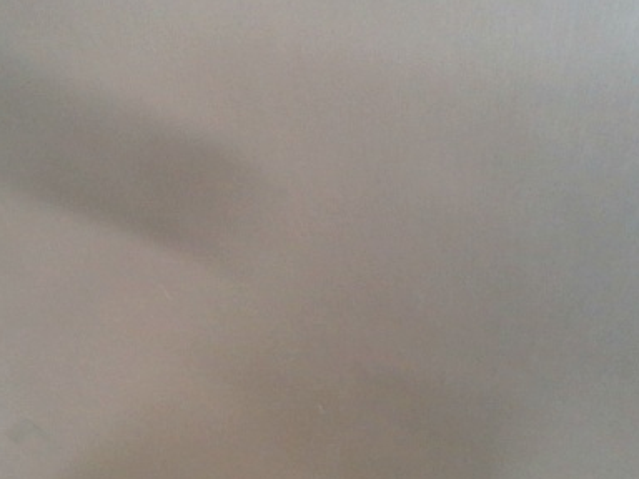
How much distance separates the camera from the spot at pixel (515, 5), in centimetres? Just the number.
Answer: 23.6
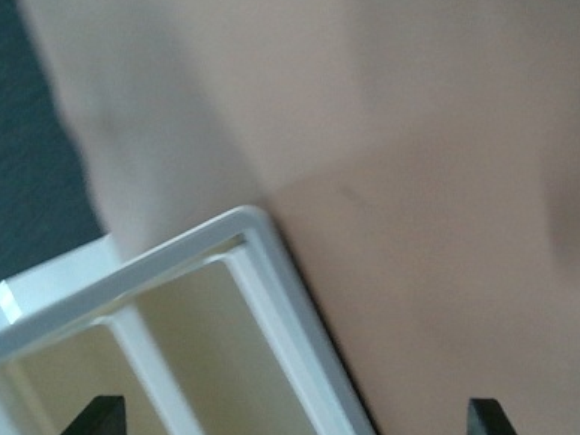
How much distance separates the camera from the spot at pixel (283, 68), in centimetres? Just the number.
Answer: 24.8
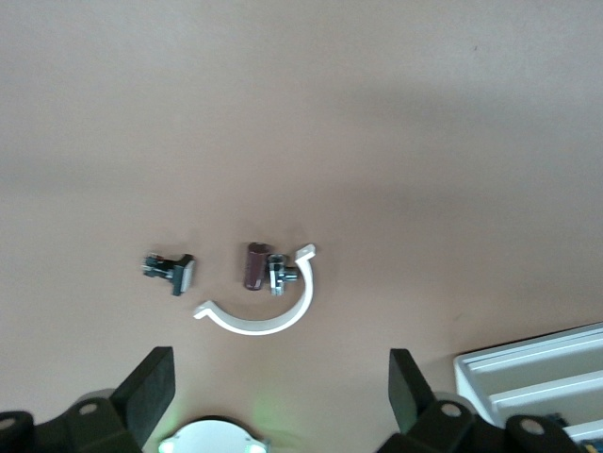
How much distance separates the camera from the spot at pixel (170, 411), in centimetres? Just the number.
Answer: 63.1
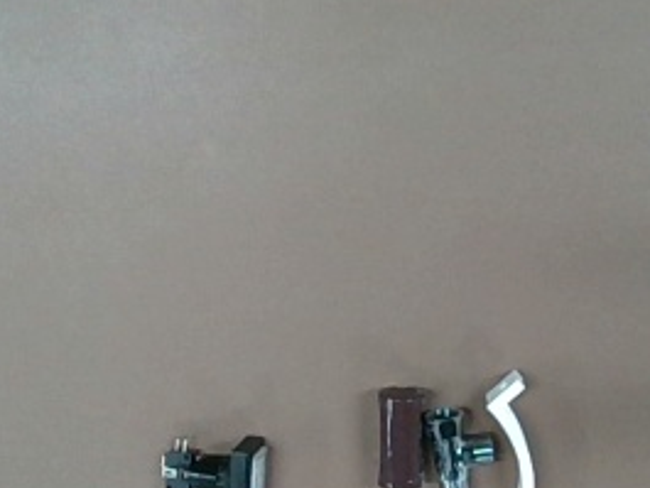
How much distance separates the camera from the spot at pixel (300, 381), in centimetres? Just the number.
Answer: 59.6
